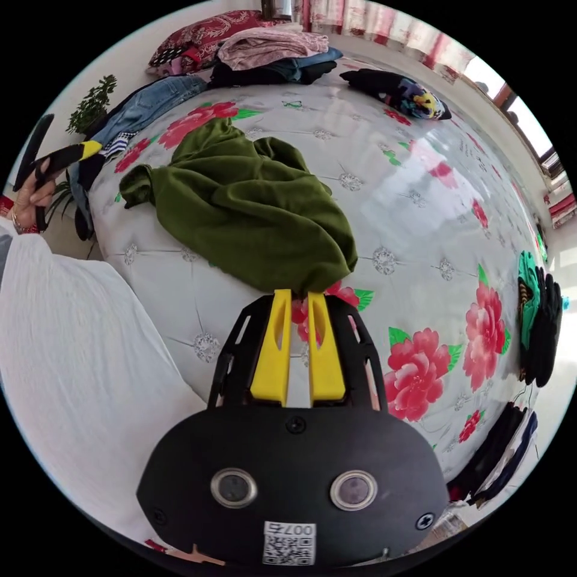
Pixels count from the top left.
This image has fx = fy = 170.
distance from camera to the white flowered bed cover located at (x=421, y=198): 23.5 cm
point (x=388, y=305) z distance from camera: 21.4 cm
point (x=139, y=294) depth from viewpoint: 21.2 cm
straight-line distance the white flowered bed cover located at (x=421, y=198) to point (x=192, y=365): 48.4 cm
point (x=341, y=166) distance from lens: 23.7 cm
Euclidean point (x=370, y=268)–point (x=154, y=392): 37.2 cm
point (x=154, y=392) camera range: 18.2 cm
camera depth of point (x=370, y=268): 21.9 cm
